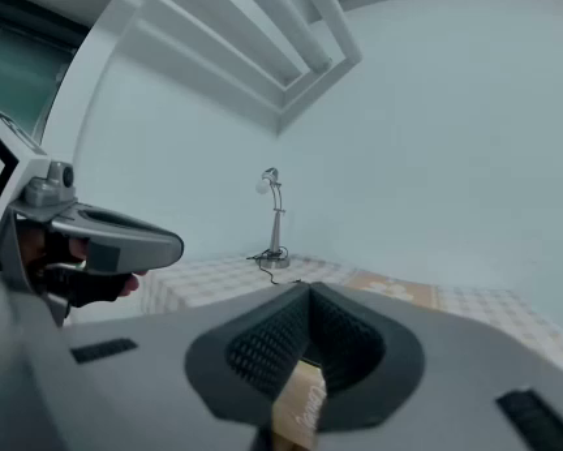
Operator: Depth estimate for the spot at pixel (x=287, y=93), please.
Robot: Approx. 1097 mm
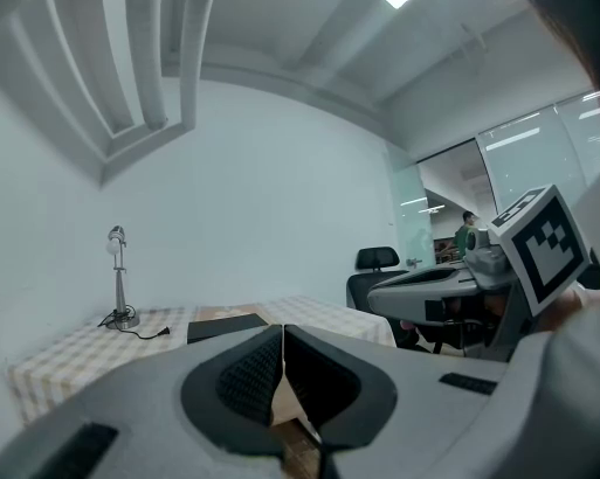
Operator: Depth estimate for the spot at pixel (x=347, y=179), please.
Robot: Approx. 1529 mm
